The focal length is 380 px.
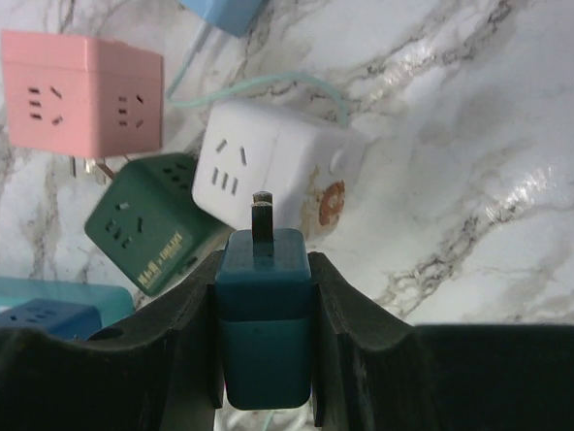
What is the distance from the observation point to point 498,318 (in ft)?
0.690

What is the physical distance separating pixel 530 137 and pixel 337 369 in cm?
17.0

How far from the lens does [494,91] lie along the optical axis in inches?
7.26

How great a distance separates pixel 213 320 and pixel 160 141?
0.166 meters

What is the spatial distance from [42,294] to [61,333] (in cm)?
6.8

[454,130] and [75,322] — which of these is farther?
[75,322]

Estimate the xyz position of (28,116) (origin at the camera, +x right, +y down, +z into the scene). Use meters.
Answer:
(-0.135, -0.051, 0.196)

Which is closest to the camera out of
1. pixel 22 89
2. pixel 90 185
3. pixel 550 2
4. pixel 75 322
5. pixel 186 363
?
pixel 186 363

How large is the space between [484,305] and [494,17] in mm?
147

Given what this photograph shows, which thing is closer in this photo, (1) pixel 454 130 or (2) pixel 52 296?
(1) pixel 454 130

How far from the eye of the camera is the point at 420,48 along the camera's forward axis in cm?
18.9

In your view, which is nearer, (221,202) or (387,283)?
(221,202)

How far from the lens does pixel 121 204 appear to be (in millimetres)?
195

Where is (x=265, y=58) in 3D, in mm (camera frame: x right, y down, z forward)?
(-12, -88, 212)

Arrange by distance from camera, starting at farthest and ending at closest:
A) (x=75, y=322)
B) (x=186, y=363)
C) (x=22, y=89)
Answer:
(x=75, y=322), (x=22, y=89), (x=186, y=363)

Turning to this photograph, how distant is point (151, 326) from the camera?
78 mm

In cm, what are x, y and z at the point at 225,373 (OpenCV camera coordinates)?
(-1.8, 4.5, 10.9)

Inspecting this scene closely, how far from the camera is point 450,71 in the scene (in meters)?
0.188

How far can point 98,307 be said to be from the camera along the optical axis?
25.7cm

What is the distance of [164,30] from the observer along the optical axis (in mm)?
225

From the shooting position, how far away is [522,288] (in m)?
0.203

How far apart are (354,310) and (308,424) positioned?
216 mm

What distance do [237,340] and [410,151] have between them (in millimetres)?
144
